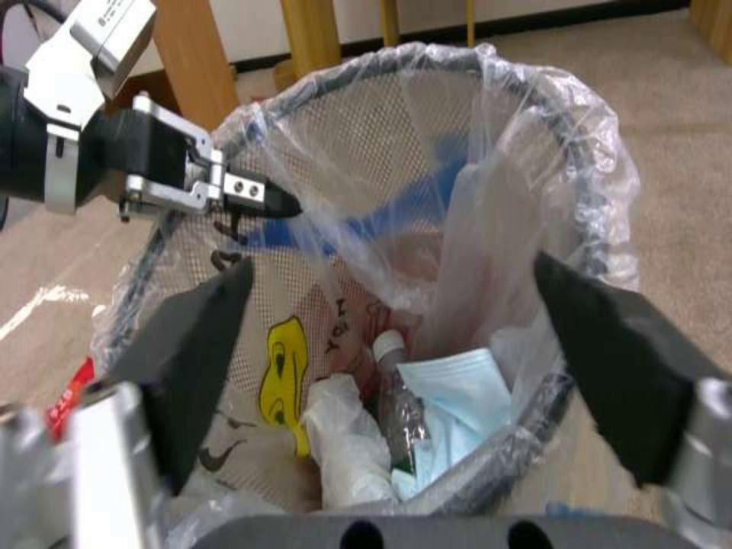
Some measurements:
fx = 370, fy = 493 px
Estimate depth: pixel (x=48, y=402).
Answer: 0.741 m.
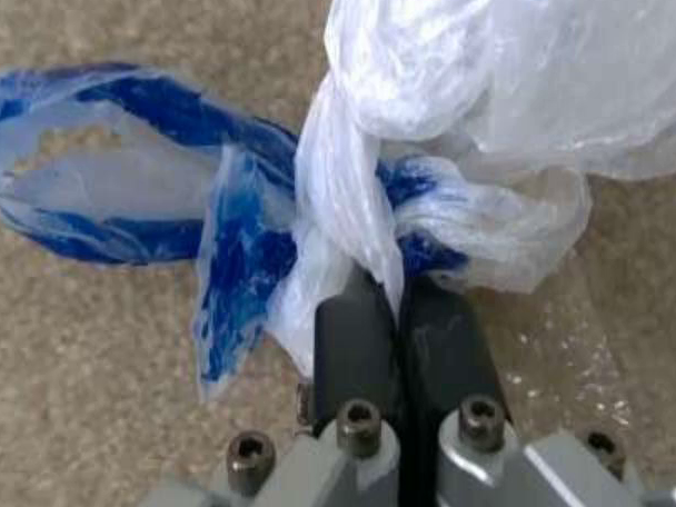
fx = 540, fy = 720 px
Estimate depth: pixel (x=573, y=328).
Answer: 0.136 m.
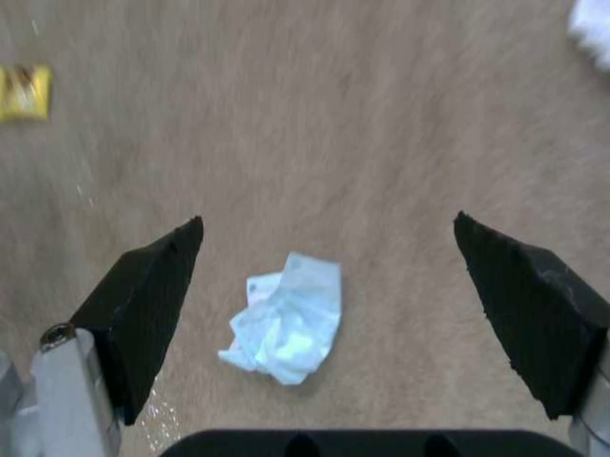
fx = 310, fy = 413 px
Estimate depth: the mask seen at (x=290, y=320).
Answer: 0.298 m.
